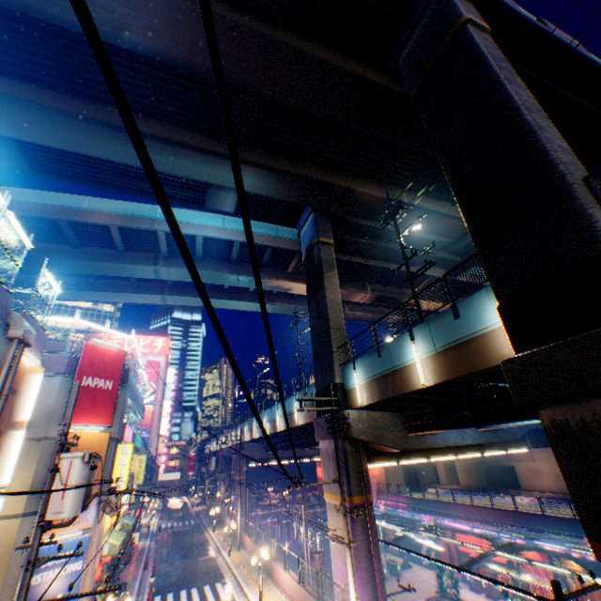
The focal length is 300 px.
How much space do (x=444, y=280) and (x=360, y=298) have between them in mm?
23749

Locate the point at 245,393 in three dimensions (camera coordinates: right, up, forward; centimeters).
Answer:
(-41, -70, 226)

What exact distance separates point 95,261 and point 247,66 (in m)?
20.4

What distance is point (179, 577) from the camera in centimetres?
2203

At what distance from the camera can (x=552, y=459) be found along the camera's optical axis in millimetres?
43000

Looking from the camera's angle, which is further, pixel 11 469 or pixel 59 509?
pixel 11 469

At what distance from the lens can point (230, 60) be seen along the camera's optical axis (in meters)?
14.4

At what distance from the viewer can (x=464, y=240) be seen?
28.1 m

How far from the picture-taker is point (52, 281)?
44.0 ft

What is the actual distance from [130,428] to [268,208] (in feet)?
64.6

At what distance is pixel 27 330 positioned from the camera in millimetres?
10656

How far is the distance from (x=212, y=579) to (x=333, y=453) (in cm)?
1400

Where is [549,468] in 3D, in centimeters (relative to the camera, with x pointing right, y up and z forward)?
(3583, -2409, 4319)

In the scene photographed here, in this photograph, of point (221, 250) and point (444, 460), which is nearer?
point (221, 250)

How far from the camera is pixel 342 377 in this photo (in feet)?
61.1

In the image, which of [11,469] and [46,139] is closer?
[11,469]

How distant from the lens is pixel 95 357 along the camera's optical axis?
56.2 feet

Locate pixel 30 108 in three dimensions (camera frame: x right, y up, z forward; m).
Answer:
(-14.12, 10.04, 15.71)

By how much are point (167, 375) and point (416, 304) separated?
6473 centimetres

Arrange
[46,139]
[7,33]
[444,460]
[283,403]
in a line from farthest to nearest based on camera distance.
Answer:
1. [444,460]
2. [46,139]
3. [7,33]
4. [283,403]

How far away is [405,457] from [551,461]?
40743 mm

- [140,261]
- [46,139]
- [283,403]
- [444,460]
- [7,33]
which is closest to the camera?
[283,403]

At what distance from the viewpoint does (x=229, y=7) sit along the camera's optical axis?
1364 cm
